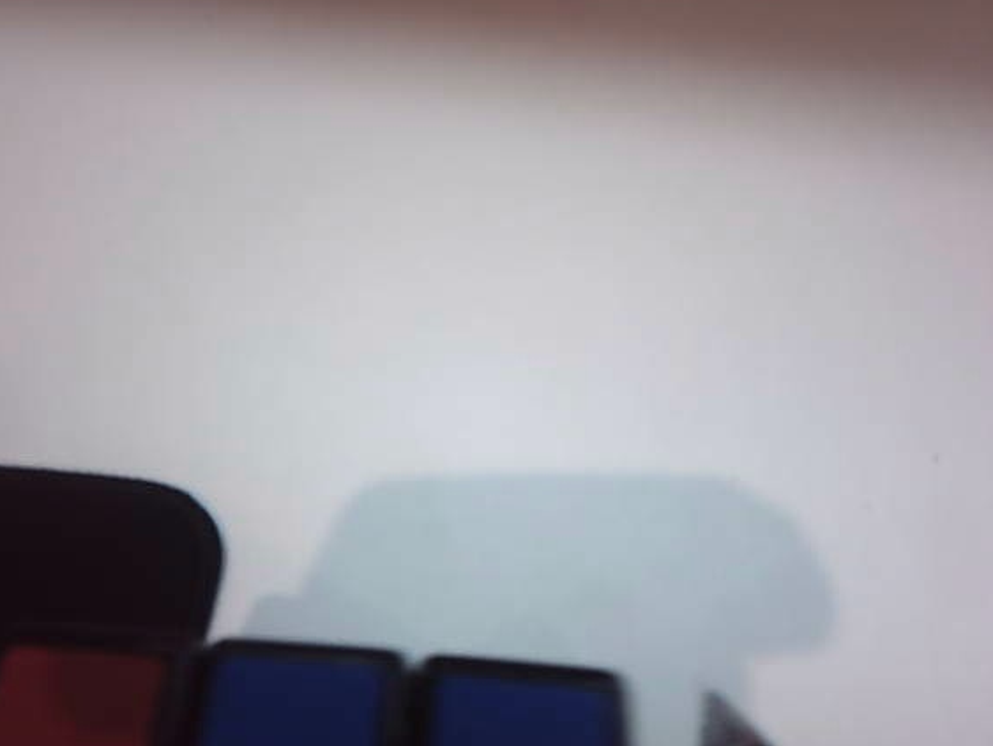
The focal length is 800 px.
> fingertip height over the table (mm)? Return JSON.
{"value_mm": 33}
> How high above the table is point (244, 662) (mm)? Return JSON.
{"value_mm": 55}
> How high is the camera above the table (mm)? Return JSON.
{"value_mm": 134}
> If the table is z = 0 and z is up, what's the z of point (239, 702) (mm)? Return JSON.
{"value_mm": 55}
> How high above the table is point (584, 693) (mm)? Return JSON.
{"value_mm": 53}
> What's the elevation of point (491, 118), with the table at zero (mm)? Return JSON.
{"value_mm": 0}
